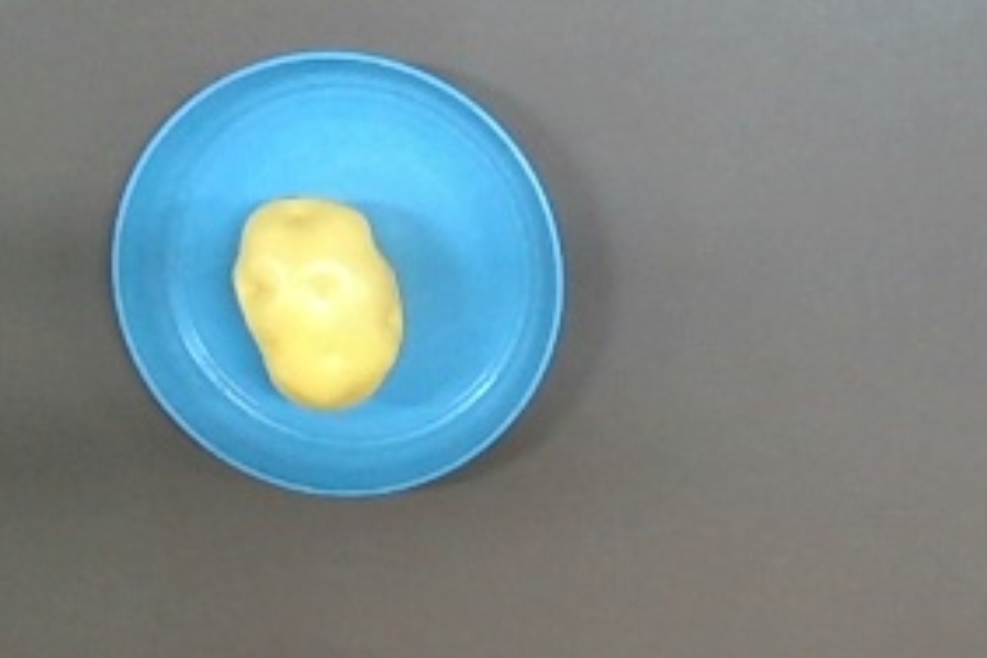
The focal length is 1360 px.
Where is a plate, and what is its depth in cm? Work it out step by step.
Location: (372, 134)
Endpoints: (113, 274), (561, 274)
Apparent span = 561 - 113 = 448 px
Physical span ≈ 19.7 cm
Depth = focal length · physical span / apparent span = 1360 · 19.7 / 448 = 59.8 cm
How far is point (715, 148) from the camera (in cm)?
60.7
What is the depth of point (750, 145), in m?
0.607
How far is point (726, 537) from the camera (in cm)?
64.2
